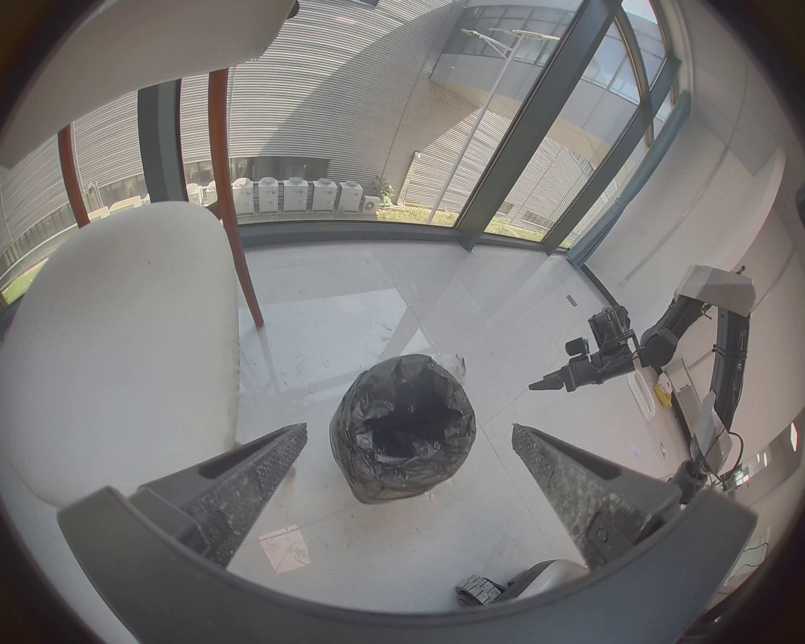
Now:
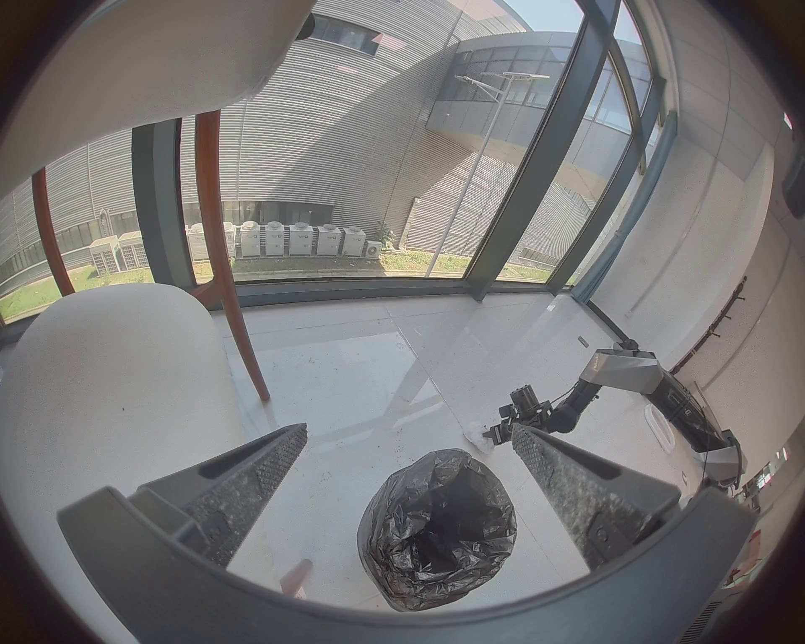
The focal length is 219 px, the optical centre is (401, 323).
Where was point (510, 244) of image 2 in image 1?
[499, 196]
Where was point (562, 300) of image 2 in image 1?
[556, 261]
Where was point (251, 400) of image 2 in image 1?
[246, 326]
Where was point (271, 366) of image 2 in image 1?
[267, 297]
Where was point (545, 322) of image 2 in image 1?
[538, 281]
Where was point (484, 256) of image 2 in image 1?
[474, 208]
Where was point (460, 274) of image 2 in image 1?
[451, 224]
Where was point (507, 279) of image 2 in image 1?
[501, 234]
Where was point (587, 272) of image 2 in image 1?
[583, 236]
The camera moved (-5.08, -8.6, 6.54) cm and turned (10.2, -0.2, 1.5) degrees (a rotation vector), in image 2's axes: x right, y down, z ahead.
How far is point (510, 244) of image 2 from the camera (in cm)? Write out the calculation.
Match in image 1: (499, 196)
Lens distortion: too large to triangulate
Depth ≈ 108.1 cm
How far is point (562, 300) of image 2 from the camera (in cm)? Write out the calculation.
Match in image 1: (556, 261)
Lens distortion: too large to triangulate
Depth ≈ 214.7 cm
